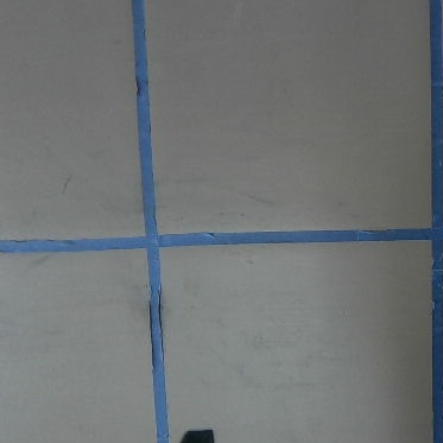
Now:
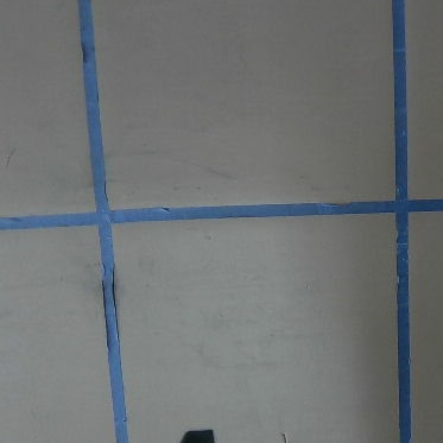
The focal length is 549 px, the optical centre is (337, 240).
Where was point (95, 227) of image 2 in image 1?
[144, 250]
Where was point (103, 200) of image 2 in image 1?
[153, 225]
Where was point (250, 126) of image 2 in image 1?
[292, 156]
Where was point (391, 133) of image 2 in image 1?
[428, 163]
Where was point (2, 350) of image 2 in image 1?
[54, 367]
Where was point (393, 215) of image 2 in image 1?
[429, 242]
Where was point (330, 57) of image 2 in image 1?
[370, 90]
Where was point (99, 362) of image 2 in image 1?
[144, 380]
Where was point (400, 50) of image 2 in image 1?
[438, 84]
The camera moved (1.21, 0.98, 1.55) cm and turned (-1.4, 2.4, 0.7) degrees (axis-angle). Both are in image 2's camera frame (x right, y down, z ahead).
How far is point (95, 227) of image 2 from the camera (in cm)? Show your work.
In image 1: (144, 250)
Lens distortion: small
Without the rotation = (144, 250) rotated by (1.4, -2.4, -0.7) degrees = (118, 239)
Parallax in x = 118 - 95 = 23 px
Pixels from centre = 118 - 337 = -219 px
Depth = (focal length * move right - pixels from centre * move ahead) / parallax = (549 * 1.21 - (-219) * 1.55) / 23 = (664.29 - (-339.45)) / 23 = 1003.74 / 23 = 43.6 cm
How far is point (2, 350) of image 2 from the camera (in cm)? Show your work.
In image 1: (54, 367)
Lens distortion: small
Without the rotation = (54, 367) rotated by (1.4, -2.4, -0.7) degrees = (27, 359)
Parallax in x = 27 - 2 = 25 px
Pixels from centre = 27 - 337 = -310 px
Depth = (focal length * move right - pixels from centre * move ahead) / parallax = (549 * 1.21 - (-310) * 1.55) / 25 = (664.29 - (-480.5)) / 25 = 1144.79 / 25 = 45.8 cm
